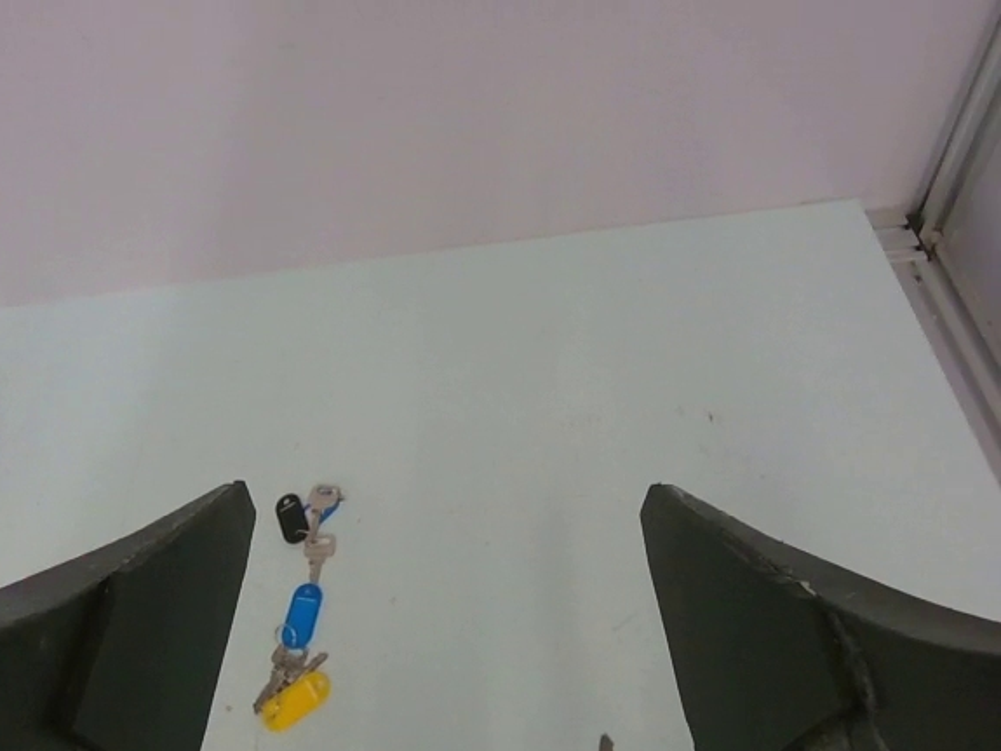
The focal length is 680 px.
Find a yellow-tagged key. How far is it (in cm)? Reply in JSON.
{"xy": [307, 696], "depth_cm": 45.3}
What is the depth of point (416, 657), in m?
0.460
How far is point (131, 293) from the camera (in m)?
0.765
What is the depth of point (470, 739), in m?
0.423
